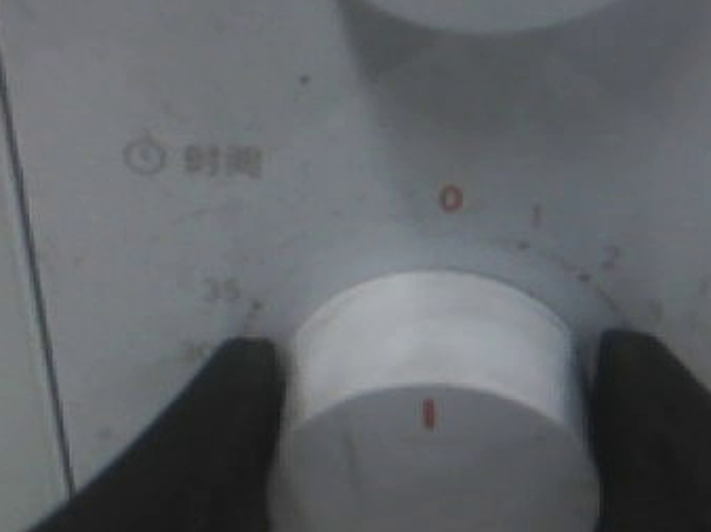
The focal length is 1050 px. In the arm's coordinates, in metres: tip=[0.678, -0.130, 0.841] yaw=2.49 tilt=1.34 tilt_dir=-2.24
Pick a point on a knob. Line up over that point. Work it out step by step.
Knob: pixel (436, 480)
Spot straight below the gripper: (430, 414)
Error right in the image ~ 0.000 m
Error up in the image ~ -0.010 m
Image right, in the arm's axes = (cos(yaw), sin(yaw)) = (cos(2.49), sin(2.49)) = (-0.795, 0.606)
Image up, in the arm's axes = (-sin(yaw), cos(yaw)) = (-0.606, -0.795)
Move = error right * image right + error up * image up = 0.000 * (-0.795, 0.606) + (-0.010) * (-0.606, -0.795) = (0.006, 0.008) m
Target = tip + move = (0.678, -0.130) + (0.006, 0.008) = (0.684, -0.122) m
Distance to move = sqrt(0.006**2 + 0.008**2) = 0.010 m
Lined up to begin with (within 0.02 m)? 0.010 < 0.02, so yes
